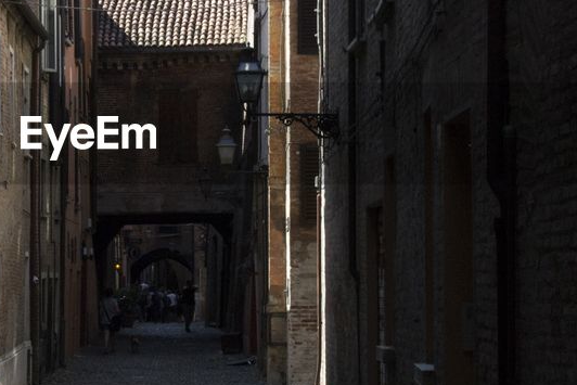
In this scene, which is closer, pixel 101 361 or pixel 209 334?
pixel 101 361

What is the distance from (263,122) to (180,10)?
18.7 m

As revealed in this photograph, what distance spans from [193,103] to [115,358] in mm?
7879

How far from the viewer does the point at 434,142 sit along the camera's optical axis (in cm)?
1217

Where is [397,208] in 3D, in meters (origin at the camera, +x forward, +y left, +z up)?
(14.47, -0.91, -0.13)

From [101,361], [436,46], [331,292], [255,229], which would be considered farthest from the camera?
[101,361]

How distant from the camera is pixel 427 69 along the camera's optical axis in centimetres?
1232

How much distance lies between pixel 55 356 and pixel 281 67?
42.2 feet

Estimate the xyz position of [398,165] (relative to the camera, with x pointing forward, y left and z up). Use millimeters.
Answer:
(14525, -922, 229)

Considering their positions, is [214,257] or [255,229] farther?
[214,257]

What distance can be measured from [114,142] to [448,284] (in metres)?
40.0

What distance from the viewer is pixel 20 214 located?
110ft

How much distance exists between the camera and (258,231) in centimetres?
3670

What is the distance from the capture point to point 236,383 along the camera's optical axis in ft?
122

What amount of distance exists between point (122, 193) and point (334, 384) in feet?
97.2

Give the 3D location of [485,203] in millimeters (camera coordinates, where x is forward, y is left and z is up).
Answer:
(9785, -1107, -60)

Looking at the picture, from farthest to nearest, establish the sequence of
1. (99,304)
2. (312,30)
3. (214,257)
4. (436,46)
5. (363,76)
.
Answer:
(214,257) → (99,304) → (312,30) → (363,76) → (436,46)

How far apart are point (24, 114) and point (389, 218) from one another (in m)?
19.7

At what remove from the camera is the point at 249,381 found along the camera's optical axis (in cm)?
3789

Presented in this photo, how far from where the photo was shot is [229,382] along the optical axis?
123 feet

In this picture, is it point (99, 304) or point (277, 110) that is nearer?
point (277, 110)

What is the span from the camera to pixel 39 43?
3606cm

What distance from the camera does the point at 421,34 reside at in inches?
499
